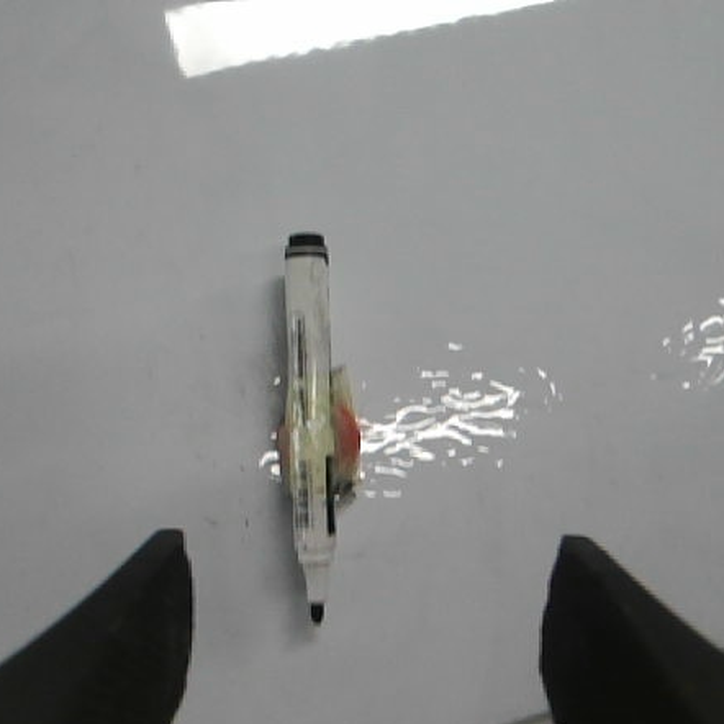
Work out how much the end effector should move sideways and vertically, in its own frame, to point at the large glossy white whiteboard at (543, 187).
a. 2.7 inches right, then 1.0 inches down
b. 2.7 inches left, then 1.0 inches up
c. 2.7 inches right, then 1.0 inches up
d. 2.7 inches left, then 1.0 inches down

c

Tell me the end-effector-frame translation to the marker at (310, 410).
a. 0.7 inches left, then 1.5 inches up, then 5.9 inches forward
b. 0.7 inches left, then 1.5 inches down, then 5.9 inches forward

b

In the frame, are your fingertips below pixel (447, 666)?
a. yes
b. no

b

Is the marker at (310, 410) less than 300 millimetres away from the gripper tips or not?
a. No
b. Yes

b

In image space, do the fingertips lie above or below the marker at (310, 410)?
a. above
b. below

b

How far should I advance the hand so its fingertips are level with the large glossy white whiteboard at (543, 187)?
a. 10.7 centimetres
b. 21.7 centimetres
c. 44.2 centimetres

b

